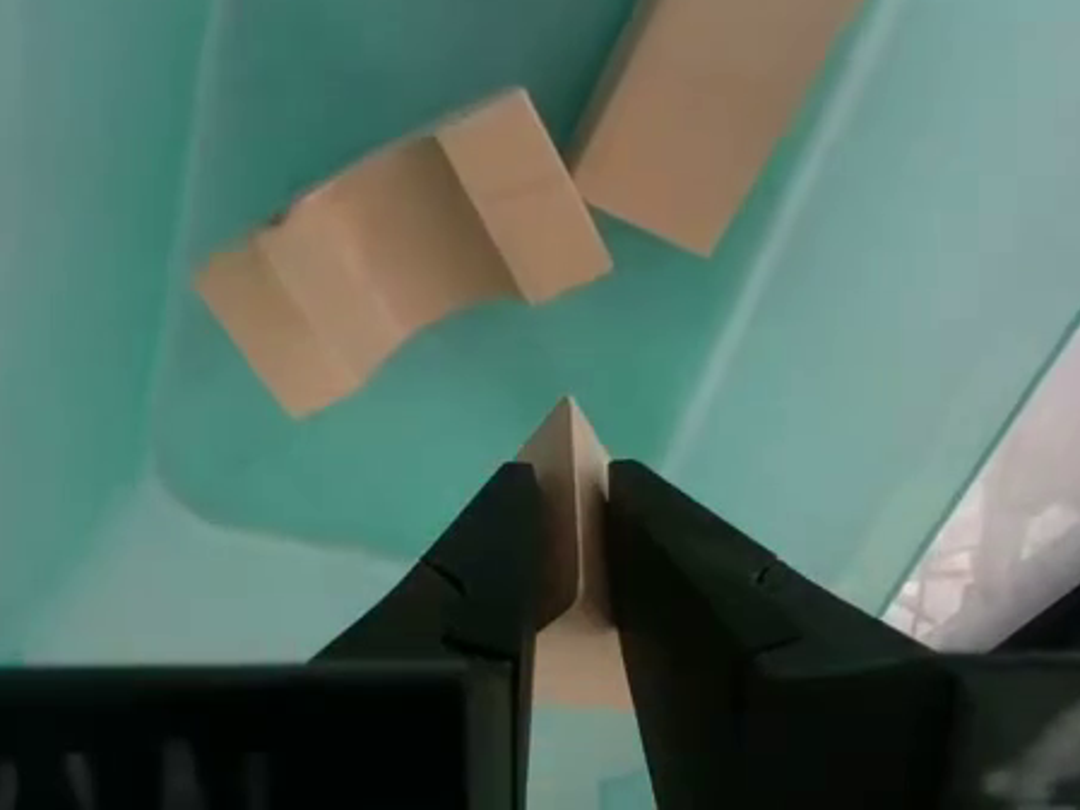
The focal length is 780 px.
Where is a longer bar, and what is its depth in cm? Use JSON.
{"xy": [722, 90], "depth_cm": 12.8}
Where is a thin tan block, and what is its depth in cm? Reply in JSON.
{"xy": [566, 460], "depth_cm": 9.8}
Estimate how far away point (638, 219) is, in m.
0.13
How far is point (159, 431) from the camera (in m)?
0.17
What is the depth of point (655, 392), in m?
0.17
